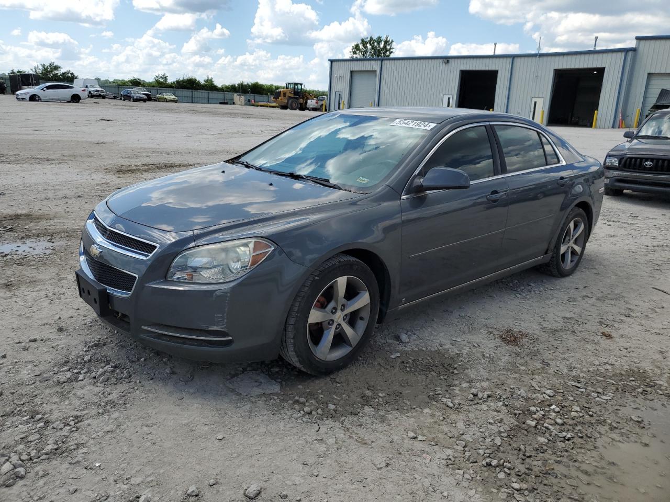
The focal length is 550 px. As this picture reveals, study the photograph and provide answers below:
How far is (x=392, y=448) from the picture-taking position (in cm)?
277

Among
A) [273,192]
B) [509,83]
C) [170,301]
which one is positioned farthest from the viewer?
[509,83]

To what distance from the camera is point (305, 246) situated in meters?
3.11

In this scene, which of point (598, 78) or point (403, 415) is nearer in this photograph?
point (403, 415)

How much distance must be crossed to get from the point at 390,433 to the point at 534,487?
73cm

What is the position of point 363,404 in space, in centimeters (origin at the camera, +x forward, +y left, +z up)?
(315, -16, -88)

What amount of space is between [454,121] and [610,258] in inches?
130

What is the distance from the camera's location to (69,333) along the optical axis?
3.78 meters

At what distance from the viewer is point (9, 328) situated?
382 cm

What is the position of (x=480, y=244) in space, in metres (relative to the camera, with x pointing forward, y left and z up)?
(4.29, -1.13, 0.05)

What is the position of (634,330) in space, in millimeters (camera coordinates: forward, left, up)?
(4395, -2394, -638)

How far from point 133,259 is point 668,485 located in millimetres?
2949

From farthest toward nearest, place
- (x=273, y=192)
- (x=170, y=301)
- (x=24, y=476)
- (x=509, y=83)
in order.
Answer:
(x=509, y=83), (x=273, y=192), (x=170, y=301), (x=24, y=476)

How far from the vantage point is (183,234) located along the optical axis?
9.93 feet

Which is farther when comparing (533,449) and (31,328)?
(31,328)

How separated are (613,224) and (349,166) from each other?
19.4ft

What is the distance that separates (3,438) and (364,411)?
71.8 inches

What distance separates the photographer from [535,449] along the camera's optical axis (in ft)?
9.27

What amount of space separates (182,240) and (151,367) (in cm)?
94

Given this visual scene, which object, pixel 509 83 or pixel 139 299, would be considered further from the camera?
pixel 509 83

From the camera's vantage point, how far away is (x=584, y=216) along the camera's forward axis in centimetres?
560

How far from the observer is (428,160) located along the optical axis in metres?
3.90

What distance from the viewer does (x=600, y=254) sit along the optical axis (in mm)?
6520
